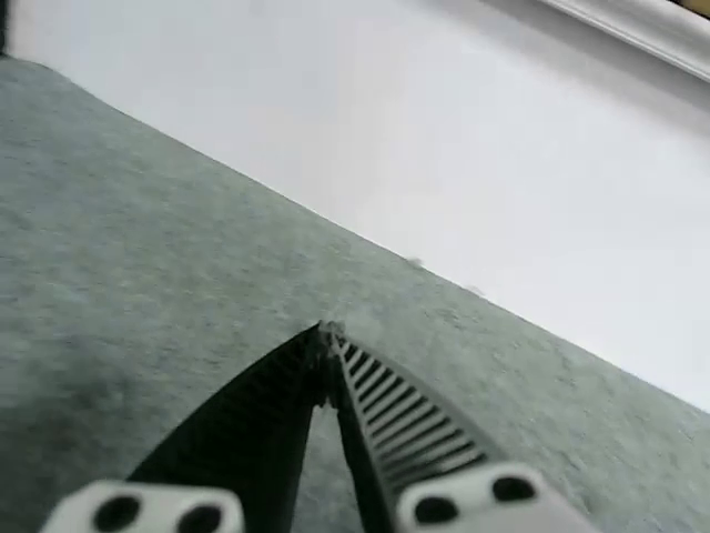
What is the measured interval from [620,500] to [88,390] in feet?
1.054

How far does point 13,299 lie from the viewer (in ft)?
0.856

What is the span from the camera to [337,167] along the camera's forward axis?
467mm

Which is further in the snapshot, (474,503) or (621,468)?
(621,468)

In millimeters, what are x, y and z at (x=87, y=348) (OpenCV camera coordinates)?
(-136, 42, 255)

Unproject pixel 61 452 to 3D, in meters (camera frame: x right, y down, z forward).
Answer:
(-0.122, 0.077, 0.208)

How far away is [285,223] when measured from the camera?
44.0cm

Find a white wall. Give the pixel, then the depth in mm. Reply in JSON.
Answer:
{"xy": [466, 133], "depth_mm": 427}

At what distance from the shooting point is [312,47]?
433 millimetres

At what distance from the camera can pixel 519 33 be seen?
0.388 m

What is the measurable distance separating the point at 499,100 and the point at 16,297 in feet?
1.193

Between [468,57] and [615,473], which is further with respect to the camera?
[468,57]

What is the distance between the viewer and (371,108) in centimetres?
43.9

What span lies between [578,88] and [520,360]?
8.67 inches

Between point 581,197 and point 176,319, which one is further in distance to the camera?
point 581,197

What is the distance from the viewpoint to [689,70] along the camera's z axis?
35.5 centimetres

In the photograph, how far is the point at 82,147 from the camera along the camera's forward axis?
1.348 ft

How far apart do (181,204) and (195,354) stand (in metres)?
0.162
